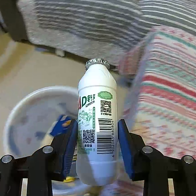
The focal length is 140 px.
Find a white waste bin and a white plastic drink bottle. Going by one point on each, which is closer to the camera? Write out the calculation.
White waste bin: at (31, 120), depth: about 26.8 cm
White plastic drink bottle: at (97, 113), depth: about 11.0 cm
Compare the depths: 11.0 < 26.8
Closer to the camera: white plastic drink bottle
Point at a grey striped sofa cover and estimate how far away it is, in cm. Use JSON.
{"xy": [87, 10], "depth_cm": 42.8}
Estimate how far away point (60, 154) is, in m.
0.076
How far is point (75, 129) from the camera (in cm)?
10.8
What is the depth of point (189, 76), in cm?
26.1
